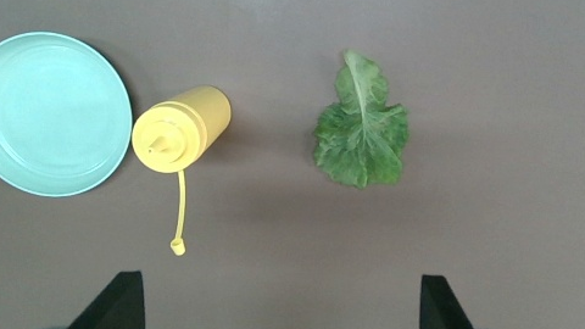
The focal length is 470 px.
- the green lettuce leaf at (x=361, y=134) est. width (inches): 4.2
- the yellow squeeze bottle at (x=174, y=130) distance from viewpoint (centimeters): 41.3
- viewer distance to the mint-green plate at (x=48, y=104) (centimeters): 57.1
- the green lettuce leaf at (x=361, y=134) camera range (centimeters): 57.0
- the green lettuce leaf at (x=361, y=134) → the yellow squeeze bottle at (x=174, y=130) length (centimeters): 23.7
